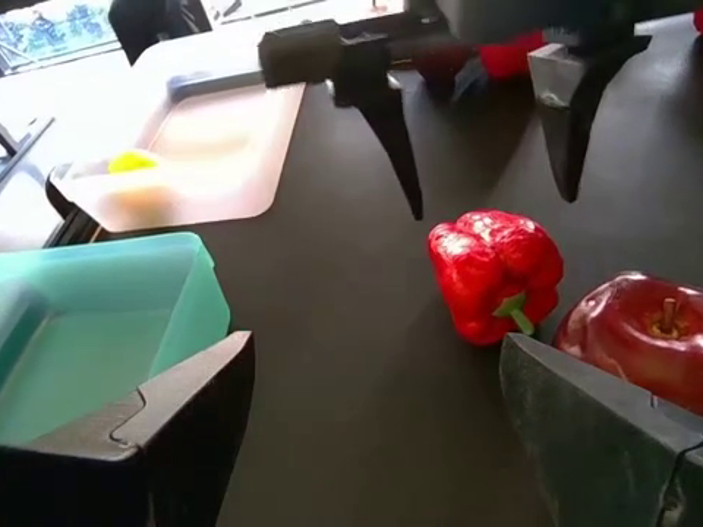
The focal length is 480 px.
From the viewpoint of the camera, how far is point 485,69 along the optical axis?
1.527ft

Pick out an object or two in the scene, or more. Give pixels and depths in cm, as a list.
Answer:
- dark red apple (667,347): 16.8 cm

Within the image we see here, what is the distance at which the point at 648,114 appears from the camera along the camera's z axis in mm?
374

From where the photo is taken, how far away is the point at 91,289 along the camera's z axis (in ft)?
1.119

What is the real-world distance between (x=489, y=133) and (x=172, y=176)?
0.263 m

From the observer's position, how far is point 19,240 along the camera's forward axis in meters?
1.995

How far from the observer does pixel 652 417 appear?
6.6 centimetres

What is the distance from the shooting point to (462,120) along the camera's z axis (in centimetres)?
42.2

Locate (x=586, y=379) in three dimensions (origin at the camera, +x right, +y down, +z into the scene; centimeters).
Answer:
(3.9, 1.9, 8.0)

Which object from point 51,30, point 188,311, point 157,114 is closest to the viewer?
point 188,311

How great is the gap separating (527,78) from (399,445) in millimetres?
359

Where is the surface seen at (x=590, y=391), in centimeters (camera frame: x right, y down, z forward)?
(3.8, 2.0, 7.6)

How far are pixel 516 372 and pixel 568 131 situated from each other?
15.8 cm

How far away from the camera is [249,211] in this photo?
0.395 meters

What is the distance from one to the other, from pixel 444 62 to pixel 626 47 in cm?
27.1

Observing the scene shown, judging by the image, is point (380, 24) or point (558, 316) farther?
point (558, 316)

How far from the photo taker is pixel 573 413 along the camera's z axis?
0.081 meters

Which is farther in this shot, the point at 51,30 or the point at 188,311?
the point at 51,30
